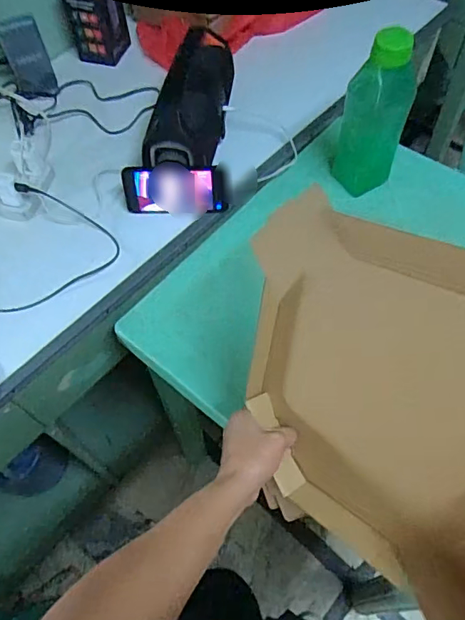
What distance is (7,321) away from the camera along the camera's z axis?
719 millimetres

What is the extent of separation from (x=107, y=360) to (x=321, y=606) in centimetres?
78.6

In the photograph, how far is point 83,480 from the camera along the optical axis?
1.223m

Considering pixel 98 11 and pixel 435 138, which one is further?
pixel 435 138

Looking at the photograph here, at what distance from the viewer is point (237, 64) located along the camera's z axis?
3.280 ft

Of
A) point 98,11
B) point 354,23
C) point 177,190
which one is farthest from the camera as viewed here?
point 354,23

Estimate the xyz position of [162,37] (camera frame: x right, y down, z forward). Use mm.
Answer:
(-144, -561, 1003)

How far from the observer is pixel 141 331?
72.5 centimetres

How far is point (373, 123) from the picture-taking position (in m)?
0.730

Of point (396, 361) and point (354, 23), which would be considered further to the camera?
point (354, 23)

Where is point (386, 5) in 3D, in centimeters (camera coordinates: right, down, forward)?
(35.4, -69.9, 111.9)

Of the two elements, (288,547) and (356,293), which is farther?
(288,547)

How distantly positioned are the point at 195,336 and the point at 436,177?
1.675ft

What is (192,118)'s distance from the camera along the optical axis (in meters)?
0.765

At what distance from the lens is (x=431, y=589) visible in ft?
1.442

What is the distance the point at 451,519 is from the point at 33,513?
3.489ft

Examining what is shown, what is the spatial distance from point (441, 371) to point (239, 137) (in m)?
0.608

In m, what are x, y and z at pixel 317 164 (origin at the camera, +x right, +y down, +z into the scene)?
(0.151, -0.256, 0.862)

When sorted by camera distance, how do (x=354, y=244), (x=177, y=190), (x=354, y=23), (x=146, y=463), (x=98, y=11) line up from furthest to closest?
(x=146, y=463)
(x=354, y=23)
(x=98, y=11)
(x=177, y=190)
(x=354, y=244)

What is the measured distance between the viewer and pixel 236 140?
870 mm

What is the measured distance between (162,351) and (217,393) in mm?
103

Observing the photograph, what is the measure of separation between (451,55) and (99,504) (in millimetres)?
1423

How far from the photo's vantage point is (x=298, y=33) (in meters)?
1.091
